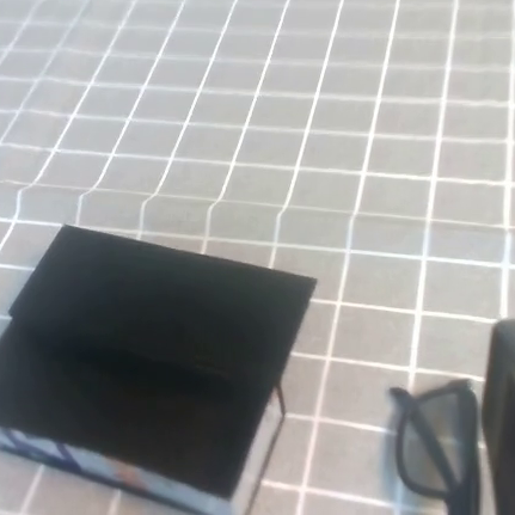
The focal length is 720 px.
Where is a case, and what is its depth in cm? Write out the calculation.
Position in the image: (141, 349)
Edge pixels: (10, 315), (285, 407)
Size in pixels = √((285 − 10)² + (407 − 315)²) = 290 px
True size ≈ 16.8 cm
Depth = focal length × true size ÷ size in pixels = 720 × 16.8 ÷ 290 = 41.7 cm
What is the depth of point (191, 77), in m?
0.62
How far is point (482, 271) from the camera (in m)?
0.46
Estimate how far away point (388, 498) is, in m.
0.38
